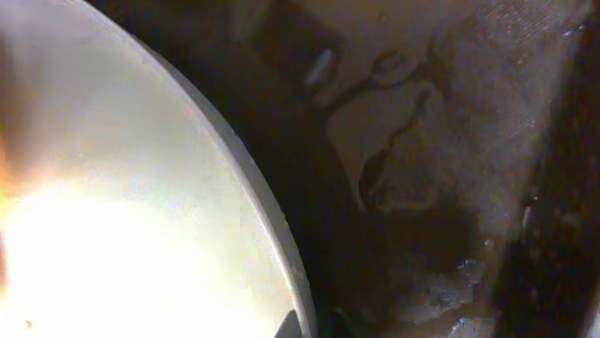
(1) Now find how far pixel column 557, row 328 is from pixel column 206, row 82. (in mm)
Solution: 96mm
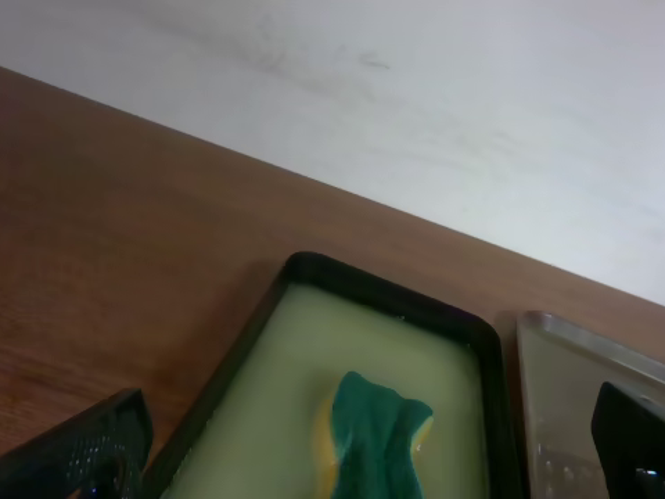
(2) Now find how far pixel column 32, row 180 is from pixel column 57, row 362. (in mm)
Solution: 237mm
